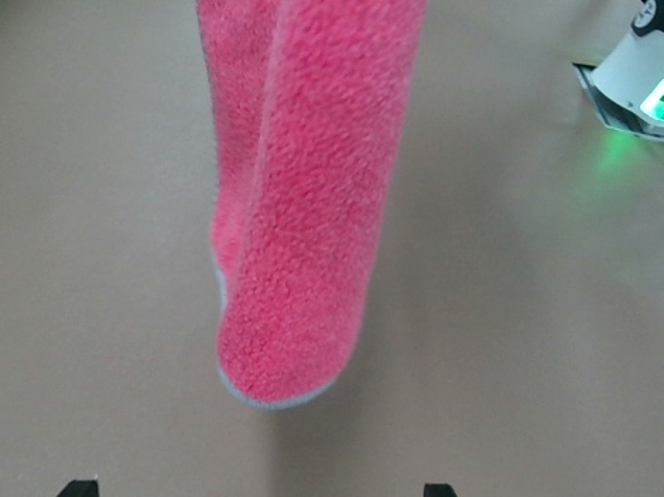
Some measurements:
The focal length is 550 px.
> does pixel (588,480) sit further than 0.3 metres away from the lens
Yes.
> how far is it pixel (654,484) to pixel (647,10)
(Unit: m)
0.628
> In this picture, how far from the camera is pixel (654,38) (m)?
0.751
